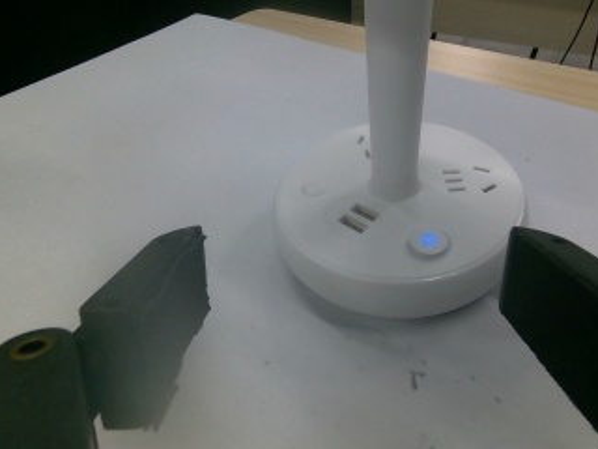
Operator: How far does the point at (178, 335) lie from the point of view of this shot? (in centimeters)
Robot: 8 cm
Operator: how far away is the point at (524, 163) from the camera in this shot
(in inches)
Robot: 9 in
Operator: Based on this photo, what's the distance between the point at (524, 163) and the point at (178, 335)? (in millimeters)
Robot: 224 mm
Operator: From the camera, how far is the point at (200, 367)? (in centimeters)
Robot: 17 cm
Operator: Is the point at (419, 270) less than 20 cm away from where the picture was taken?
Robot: yes
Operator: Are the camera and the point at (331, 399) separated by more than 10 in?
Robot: no
